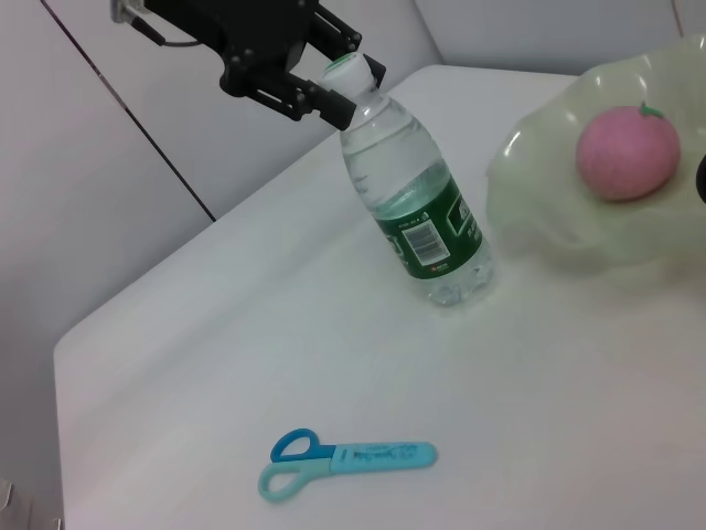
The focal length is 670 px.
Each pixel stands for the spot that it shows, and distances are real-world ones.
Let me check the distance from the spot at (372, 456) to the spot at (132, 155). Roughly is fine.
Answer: 553 mm
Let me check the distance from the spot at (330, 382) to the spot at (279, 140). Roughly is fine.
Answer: 470 mm
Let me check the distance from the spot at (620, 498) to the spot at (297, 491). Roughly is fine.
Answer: 193 mm
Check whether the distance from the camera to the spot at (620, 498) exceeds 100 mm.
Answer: yes
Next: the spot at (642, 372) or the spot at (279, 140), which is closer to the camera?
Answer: the spot at (642, 372)
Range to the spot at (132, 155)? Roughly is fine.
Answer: 804 mm
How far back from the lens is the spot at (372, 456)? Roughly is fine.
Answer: 394 mm
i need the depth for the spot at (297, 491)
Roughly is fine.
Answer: 414 mm
